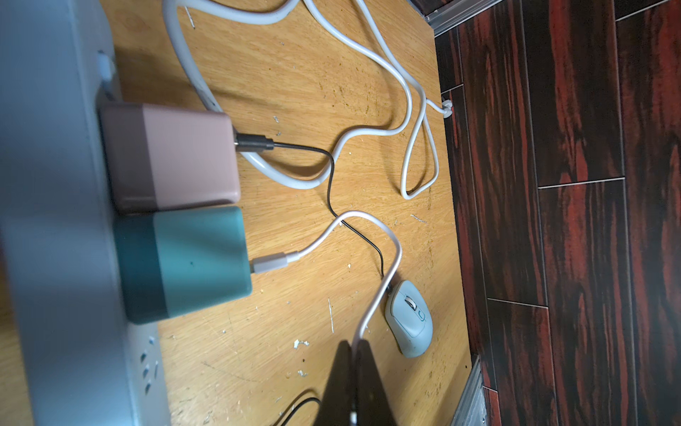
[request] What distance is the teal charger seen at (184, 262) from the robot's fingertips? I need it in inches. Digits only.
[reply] 2.9
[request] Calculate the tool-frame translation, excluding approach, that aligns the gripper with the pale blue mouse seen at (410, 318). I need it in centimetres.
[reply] 7.4 right and 14.9 down
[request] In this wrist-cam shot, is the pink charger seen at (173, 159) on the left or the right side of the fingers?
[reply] left
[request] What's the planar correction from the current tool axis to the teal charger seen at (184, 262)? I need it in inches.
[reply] 2.6 left and 1.1 up
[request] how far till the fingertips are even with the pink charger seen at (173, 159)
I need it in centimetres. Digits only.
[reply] 3.5
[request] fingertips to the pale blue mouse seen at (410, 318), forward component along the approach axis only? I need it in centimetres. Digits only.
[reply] 14.5
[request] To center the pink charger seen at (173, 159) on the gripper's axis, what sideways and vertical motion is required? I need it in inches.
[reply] 2.8 left and 2.5 up
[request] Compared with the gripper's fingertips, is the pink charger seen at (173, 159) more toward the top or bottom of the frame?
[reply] top
